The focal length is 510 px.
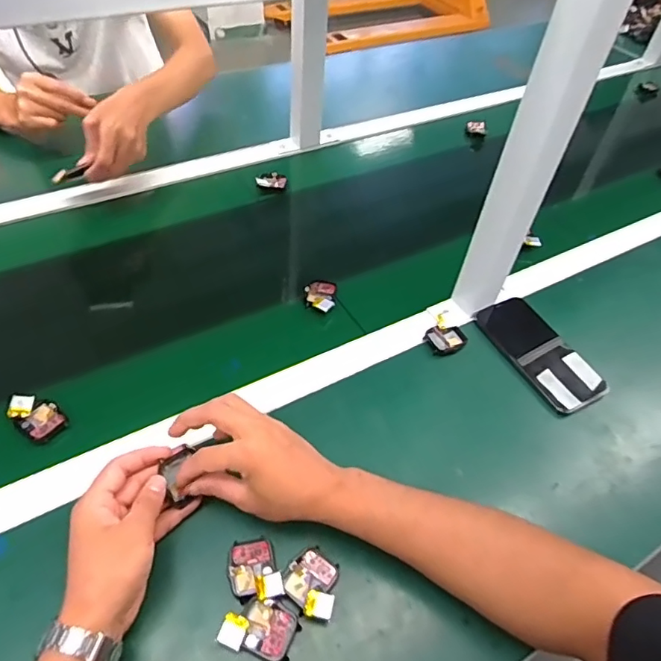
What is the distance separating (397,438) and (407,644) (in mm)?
187

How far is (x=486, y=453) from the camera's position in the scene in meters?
0.520

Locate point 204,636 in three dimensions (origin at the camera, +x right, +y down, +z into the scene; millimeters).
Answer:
(-99, 238, 399)

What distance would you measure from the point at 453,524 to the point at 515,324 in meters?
0.291

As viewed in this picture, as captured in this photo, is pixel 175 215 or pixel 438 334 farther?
pixel 175 215

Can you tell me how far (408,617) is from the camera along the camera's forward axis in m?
0.415

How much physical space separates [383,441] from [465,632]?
181mm

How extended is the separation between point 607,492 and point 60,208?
29.82 inches

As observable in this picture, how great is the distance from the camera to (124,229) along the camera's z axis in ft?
2.529

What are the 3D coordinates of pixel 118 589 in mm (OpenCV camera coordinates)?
(-147, 179, 353)

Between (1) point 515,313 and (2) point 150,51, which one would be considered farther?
(2) point 150,51

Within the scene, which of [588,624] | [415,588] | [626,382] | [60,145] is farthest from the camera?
[60,145]

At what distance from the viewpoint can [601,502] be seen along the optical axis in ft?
1.626

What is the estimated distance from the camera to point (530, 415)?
0.543 metres

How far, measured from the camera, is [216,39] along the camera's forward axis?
2.480 metres

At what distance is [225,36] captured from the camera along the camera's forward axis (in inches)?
97.28

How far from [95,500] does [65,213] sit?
19.11 inches

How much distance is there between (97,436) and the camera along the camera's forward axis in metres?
0.514

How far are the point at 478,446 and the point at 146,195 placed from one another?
59.6 cm

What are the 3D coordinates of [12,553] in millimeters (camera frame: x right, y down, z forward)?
(-262, 183, 421)

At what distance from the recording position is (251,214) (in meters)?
1.246

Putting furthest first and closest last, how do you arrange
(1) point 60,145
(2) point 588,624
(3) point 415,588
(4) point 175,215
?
1. (1) point 60,145
2. (4) point 175,215
3. (3) point 415,588
4. (2) point 588,624

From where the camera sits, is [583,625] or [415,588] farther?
[415,588]
